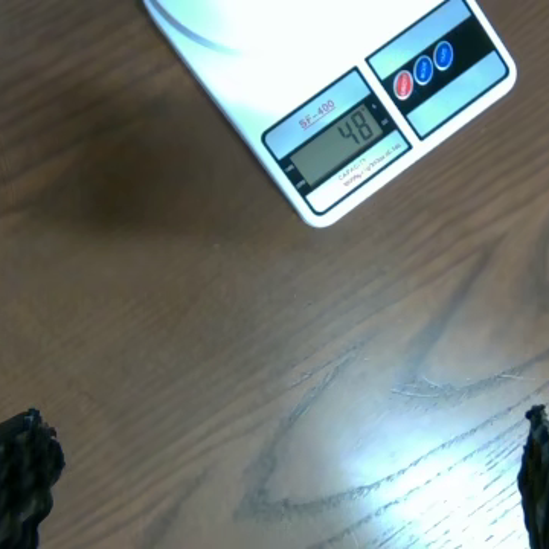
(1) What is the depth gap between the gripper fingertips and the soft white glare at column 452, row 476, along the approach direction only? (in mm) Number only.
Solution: 135
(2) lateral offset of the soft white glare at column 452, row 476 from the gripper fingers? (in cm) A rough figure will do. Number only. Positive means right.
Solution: 9
